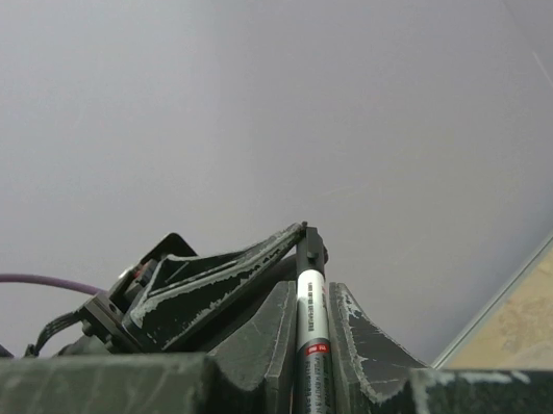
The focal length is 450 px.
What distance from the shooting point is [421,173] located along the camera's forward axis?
2.031 feet

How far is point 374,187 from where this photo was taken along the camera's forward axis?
0.607 meters

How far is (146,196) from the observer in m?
0.550

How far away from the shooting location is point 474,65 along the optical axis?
62.0 centimetres

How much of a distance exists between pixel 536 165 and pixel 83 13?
0.643m

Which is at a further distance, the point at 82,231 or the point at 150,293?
the point at 82,231

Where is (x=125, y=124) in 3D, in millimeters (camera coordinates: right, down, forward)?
(-171, -94, 538)

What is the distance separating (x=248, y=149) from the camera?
0.569 meters

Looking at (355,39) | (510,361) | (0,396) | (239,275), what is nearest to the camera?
(0,396)

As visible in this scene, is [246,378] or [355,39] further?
[355,39]

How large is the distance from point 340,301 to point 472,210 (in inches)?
23.21

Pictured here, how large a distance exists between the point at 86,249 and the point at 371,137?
37.7 centimetres

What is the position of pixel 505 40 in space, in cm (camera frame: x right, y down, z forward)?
(33.2, -24.2, 62.7)

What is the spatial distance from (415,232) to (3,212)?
505 mm

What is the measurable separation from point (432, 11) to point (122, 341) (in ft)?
1.921

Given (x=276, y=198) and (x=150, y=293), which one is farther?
(x=276, y=198)

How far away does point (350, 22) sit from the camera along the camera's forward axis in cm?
57.9

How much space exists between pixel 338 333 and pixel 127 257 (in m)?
0.493

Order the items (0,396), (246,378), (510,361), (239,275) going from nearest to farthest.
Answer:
(0,396), (246,378), (239,275), (510,361)

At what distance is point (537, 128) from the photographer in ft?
2.141

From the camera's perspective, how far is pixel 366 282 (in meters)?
0.618

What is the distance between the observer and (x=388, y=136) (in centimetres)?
60.4

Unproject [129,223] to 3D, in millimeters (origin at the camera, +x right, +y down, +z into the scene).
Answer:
(-170, 19, 549)
